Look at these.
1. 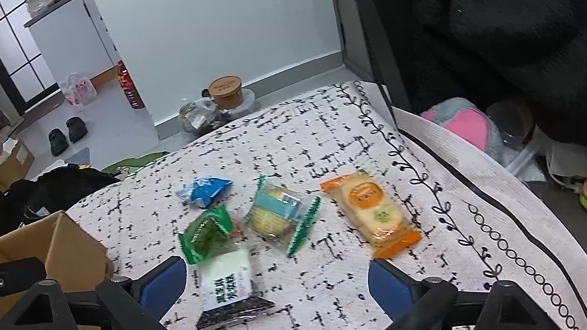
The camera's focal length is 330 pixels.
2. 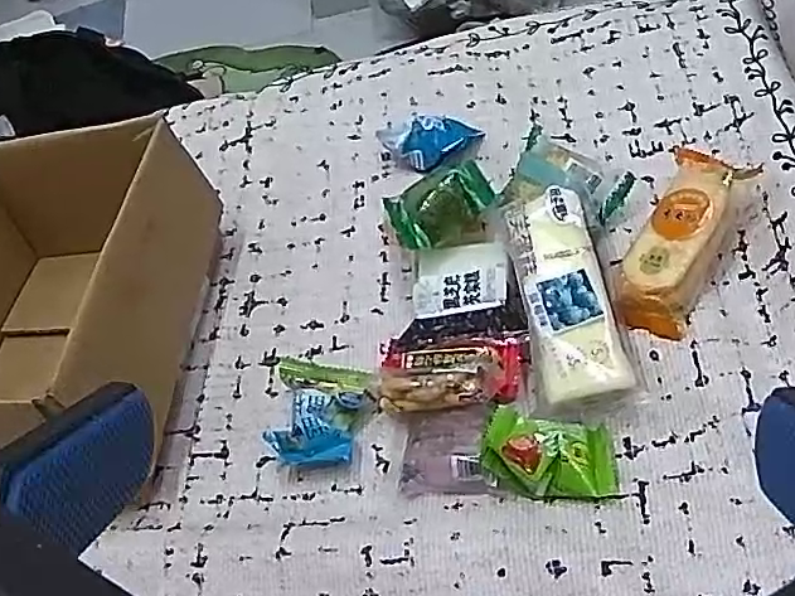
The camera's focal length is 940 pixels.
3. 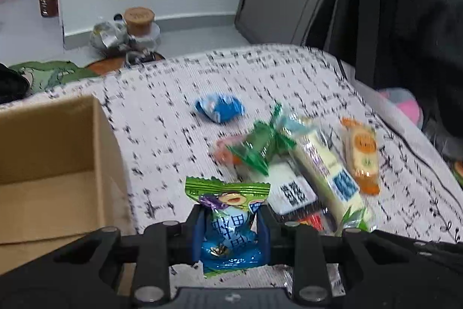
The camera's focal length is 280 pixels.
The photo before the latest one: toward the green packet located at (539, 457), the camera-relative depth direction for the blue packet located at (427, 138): closer
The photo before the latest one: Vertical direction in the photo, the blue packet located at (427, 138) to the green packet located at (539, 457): down.
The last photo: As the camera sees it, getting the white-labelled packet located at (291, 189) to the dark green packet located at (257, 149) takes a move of 3.5 centimetres to the left, 4.0 centimetres up and 0.2 centimetres back.
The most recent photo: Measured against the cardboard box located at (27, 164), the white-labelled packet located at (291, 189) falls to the right in the image.
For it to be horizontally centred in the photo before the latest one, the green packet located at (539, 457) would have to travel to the left.
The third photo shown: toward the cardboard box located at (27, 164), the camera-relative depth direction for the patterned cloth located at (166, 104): closer
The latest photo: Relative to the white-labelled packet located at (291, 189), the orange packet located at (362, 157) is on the right in the image.
